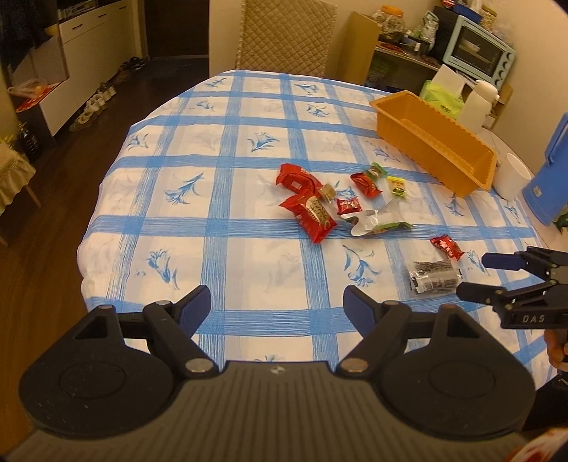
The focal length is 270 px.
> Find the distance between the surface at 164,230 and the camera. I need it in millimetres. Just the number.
305
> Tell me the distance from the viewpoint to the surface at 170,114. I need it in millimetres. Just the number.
454
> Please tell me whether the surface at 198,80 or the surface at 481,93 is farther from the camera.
surface at 198,80
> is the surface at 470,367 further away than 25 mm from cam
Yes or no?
Yes
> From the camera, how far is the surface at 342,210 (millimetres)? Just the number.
335
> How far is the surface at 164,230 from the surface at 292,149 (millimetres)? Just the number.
239
